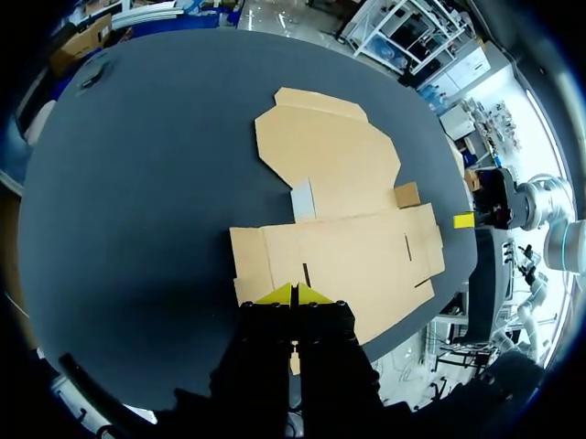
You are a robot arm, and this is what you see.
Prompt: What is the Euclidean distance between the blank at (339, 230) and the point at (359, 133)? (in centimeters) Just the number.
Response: 18.1

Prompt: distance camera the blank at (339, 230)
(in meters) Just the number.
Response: 0.233

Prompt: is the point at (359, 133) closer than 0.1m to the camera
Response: No

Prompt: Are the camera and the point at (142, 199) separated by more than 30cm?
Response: No

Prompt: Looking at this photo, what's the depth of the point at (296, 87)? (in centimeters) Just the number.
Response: 27.5

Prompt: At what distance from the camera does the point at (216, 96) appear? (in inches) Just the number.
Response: 8.5

